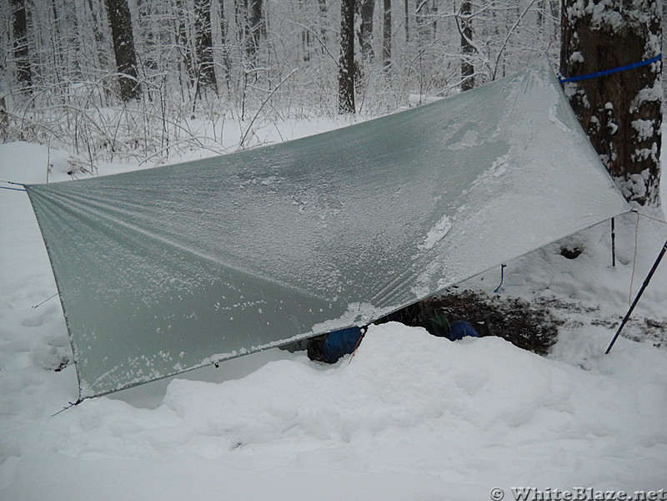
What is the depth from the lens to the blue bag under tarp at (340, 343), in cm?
230.5
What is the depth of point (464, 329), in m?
2.420
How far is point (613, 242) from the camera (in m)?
2.803
